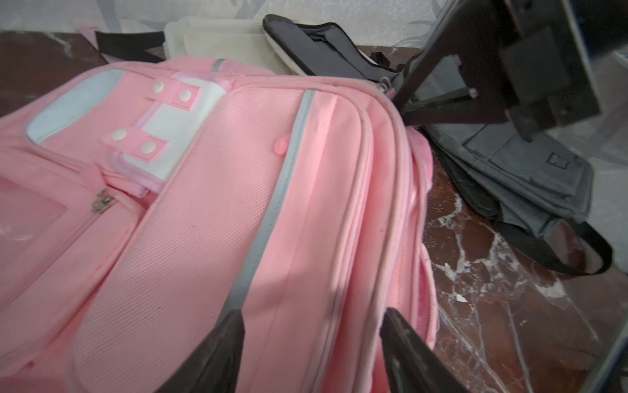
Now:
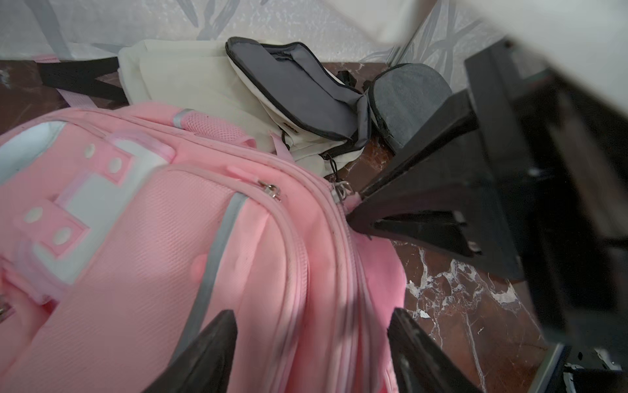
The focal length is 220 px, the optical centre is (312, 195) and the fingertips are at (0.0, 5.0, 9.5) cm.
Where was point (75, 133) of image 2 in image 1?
[135, 78]
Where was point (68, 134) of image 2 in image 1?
[129, 79]
